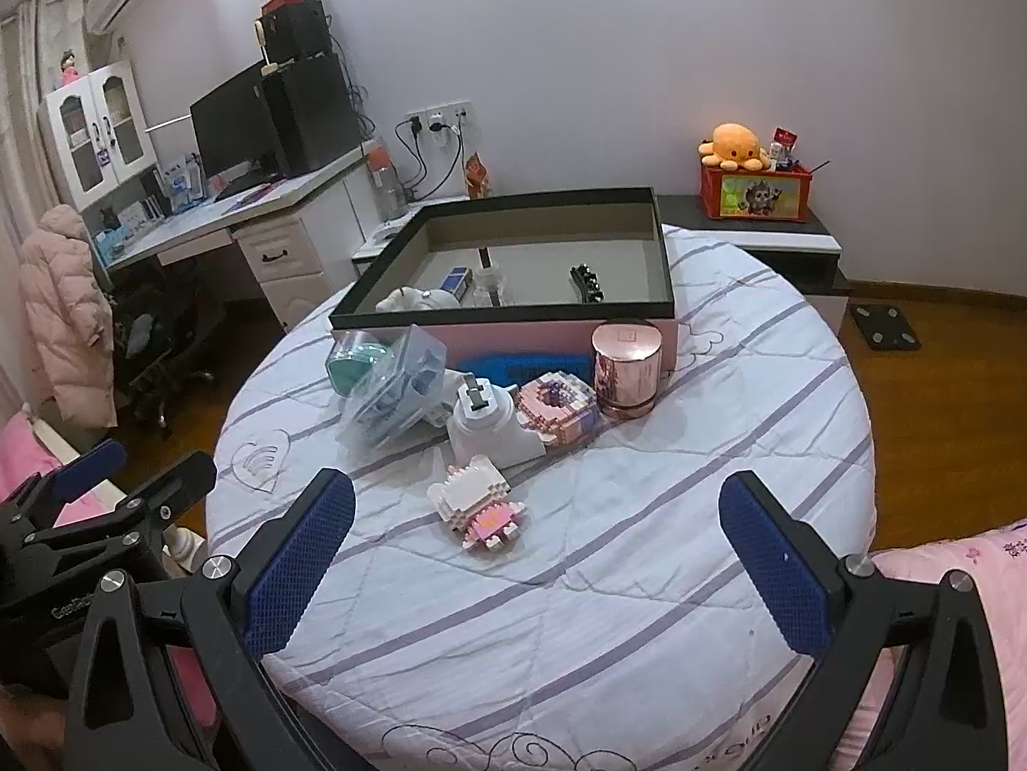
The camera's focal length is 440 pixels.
If a gripper can open just wide enough to grasp the rose-gold cup, can it open wide enough to grasp the orange plush?
=> no
Which would a tape measure from the camera show a bigger reading for, the orange plush or the rose-gold cup?
=> the orange plush
If a gripper can open just wide enough to grasp the orange plush, can it open wide enough to grasp the rose-gold cup?
=> yes
Trimming one side off the image so that the orange plush stays in, which side goes, the right or left?
=> left
A rope from the camera is just long enough to reach the rose-gold cup. Would it reach the orange plush too?
=> no
